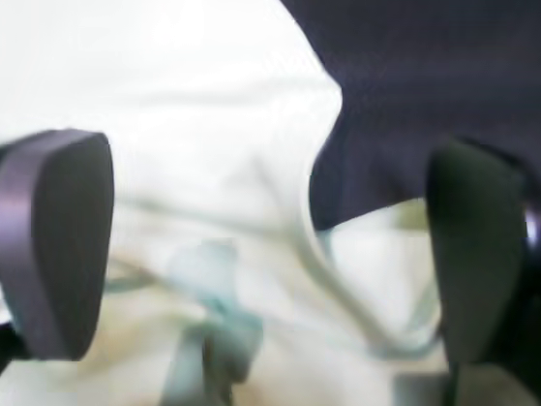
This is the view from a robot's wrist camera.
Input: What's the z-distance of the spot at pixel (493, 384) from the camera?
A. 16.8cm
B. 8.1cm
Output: A.
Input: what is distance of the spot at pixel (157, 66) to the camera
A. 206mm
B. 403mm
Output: A.
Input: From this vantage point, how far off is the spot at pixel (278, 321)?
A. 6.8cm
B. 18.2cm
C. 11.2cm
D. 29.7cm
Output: B.
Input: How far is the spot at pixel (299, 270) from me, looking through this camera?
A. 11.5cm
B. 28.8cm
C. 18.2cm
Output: C.
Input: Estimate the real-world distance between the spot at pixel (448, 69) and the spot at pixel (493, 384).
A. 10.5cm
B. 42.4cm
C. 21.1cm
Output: A.
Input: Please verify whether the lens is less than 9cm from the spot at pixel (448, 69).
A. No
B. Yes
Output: A.
